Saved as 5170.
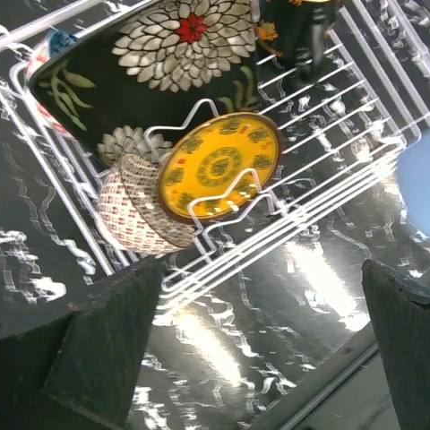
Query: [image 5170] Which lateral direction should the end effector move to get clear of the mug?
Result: left
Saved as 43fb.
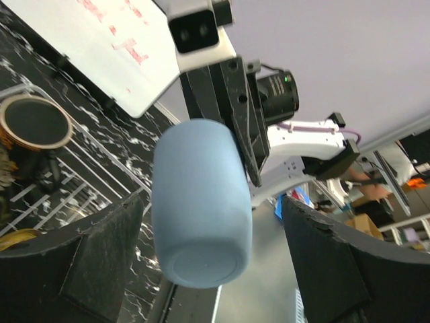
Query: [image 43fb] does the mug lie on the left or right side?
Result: left
